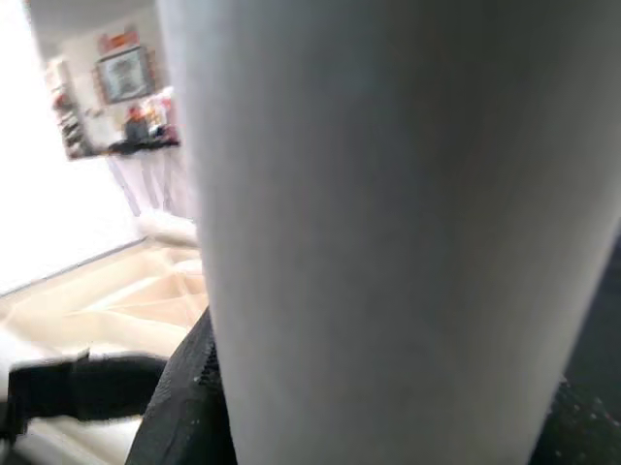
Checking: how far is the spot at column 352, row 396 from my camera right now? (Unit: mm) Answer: 54 millimetres
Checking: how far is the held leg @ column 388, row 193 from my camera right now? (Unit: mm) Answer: 42 millimetres
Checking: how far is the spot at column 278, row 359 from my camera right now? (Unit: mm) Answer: 55 millimetres
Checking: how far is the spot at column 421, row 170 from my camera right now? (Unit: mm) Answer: 41 millimetres
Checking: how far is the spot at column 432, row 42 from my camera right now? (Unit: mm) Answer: 37 millimetres
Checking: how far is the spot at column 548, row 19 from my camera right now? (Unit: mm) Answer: 36 millimetres
